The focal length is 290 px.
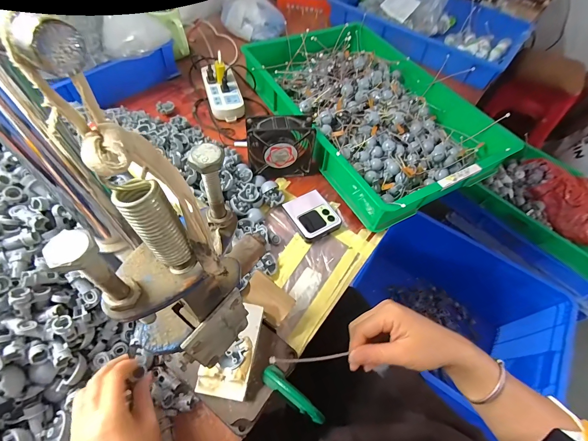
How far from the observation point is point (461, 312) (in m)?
1.214

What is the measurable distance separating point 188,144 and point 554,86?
2.501 m

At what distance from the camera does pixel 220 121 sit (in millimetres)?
691

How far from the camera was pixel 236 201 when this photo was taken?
50.5cm

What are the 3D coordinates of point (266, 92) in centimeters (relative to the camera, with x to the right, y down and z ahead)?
(-6.9, -32.5, 73.9)

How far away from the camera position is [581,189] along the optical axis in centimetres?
114.2

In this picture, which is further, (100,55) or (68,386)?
(100,55)

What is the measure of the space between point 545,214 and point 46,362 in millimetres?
1424

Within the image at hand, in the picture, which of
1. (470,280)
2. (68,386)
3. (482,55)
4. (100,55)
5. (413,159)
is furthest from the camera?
(470,280)

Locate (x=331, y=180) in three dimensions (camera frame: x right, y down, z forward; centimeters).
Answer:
(7.6, -8.0, 58.3)

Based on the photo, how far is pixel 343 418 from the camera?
467 millimetres

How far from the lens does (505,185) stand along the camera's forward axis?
1.132 m

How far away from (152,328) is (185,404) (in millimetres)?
224

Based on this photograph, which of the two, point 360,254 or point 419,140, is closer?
point 360,254

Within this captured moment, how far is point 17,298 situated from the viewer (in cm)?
30.7

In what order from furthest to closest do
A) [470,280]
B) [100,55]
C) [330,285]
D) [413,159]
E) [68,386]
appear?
[470,280] > [100,55] > [413,159] > [330,285] > [68,386]

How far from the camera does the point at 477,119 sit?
25.79 inches

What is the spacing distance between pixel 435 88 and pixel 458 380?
2.266 ft

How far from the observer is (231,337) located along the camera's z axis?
0.264 meters

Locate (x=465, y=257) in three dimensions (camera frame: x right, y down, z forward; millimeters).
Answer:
(662, 144, 1117)

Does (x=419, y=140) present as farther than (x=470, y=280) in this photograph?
No

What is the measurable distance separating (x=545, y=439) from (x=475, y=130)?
1.890ft

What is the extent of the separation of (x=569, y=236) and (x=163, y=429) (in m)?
1.401
